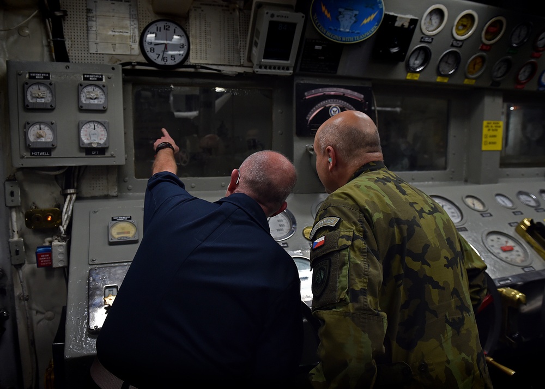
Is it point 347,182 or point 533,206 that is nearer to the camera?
point 347,182

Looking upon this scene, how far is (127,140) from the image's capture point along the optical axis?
265cm

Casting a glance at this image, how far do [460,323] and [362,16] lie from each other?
2219 mm

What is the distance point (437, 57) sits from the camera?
309 cm

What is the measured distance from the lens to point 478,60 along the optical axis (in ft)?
10.6

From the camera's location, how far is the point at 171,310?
1217 mm

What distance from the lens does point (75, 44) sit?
2.42 metres

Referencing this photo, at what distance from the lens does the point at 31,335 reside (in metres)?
2.46

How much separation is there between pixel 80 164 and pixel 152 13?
1150mm

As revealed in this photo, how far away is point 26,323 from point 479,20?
4.04 metres

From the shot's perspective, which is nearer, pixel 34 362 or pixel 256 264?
pixel 256 264

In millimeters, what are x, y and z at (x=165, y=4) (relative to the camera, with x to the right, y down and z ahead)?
(-707, -1255, 2451)

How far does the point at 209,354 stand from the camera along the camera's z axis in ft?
3.92

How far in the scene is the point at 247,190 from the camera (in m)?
1.44

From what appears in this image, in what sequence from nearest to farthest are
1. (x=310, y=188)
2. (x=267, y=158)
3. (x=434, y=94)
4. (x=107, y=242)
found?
(x=267, y=158) → (x=107, y=242) → (x=310, y=188) → (x=434, y=94)

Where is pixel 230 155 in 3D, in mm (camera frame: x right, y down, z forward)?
(-329, -307, 2928)

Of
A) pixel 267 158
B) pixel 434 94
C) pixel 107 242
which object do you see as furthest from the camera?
pixel 434 94

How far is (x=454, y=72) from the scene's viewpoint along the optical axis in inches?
125

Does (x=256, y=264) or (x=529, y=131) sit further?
(x=529, y=131)

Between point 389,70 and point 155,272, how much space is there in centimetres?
253

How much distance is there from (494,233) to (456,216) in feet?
0.95

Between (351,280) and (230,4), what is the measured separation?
7.71ft

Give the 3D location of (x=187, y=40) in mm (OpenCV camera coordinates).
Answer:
(-592, -1080, 2594)
